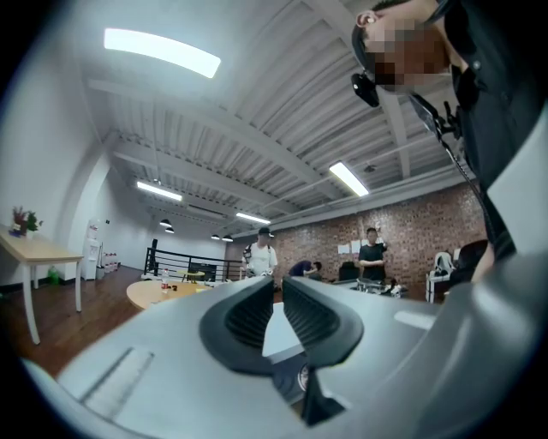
Of point (384, 130) and point (259, 161), the one nearer the lens is point (384, 130).
In terms of distance to the camera, between point (318, 135) and point (192, 225) the larger belongs to point (192, 225).
Point (161, 241) has a depth from the camera of 3.73 m.
In camera coordinates, point (186, 140) has a depth of 1.80 m.
